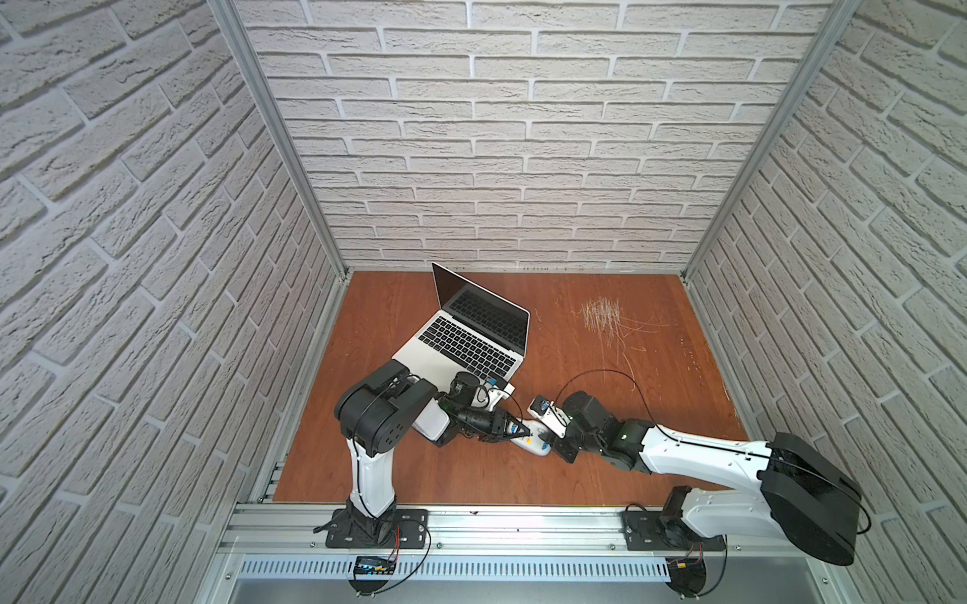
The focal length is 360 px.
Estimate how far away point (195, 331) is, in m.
0.659
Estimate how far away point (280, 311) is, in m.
0.924
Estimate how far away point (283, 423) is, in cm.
95.2
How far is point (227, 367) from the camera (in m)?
0.742
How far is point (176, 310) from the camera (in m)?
0.618
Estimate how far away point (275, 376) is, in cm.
91.4
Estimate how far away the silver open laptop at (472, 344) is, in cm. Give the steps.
Real size ≈ 30.9 cm
Edges: (426, 321), (519, 368)
Size in the image = √((519 − 426)² + (368 − 321)²) = 104 px
Depth = focal length × real size ÷ size in the image = 360 × 30.9 ÷ 104 = 107.0 cm
